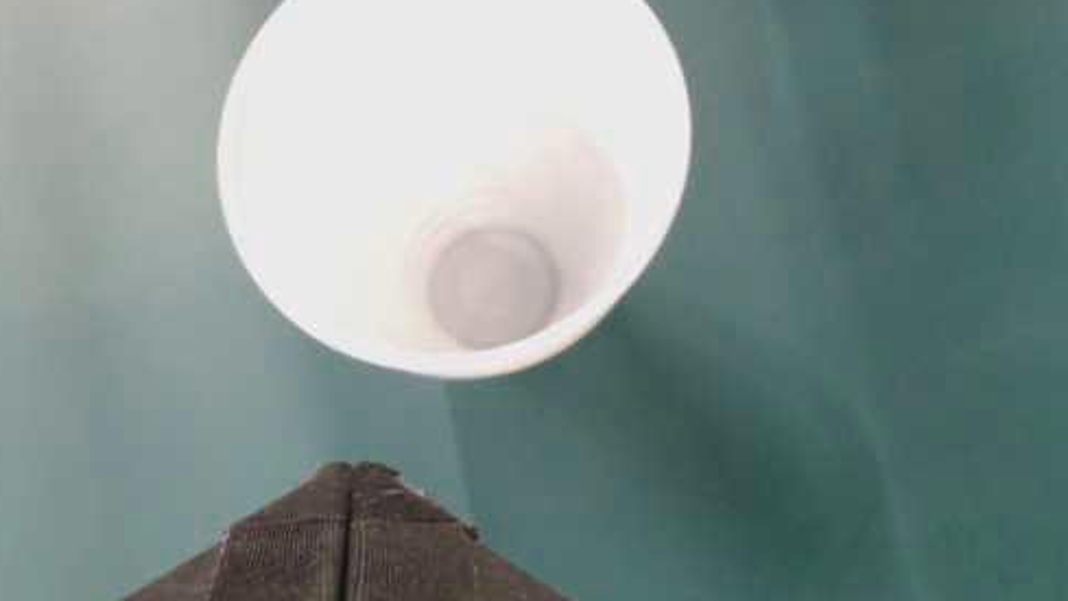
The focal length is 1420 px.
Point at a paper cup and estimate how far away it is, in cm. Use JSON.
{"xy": [453, 162], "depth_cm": 29.8}
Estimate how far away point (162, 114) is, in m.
0.33
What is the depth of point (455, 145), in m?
0.29
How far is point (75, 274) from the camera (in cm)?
32.6
